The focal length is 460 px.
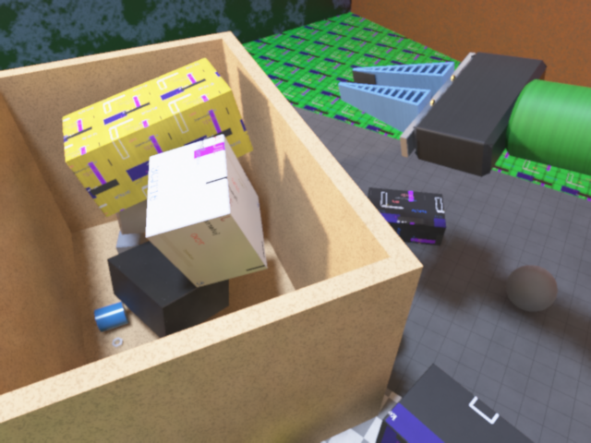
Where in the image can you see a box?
(411, 214)

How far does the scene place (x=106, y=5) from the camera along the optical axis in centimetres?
244.6

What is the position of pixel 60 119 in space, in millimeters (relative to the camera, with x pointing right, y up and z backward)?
(-256, 111, -496)

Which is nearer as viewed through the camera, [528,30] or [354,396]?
[354,396]

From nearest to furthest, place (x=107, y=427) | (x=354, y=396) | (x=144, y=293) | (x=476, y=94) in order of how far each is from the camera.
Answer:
(x=107, y=427) < (x=476, y=94) < (x=354, y=396) < (x=144, y=293)

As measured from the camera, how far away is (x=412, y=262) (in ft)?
0.905

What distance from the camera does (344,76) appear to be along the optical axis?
2.756m

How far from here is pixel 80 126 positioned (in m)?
0.423

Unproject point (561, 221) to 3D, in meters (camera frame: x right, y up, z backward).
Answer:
(0.359, 0.001, -0.613)

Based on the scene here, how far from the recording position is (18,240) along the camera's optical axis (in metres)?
0.367

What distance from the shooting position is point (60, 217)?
559mm

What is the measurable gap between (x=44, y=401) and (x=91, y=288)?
13.32 inches

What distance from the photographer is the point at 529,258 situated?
0.566 metres

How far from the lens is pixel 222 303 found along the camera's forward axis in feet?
1.531

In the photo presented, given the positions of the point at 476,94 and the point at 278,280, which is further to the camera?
the point at 278,280

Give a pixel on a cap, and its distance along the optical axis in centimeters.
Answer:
[111,317], 47.8 centimeters

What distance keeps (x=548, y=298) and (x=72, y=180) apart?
1.819 feet

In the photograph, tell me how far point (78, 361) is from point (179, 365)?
25.6cm

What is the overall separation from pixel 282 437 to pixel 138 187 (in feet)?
0.827
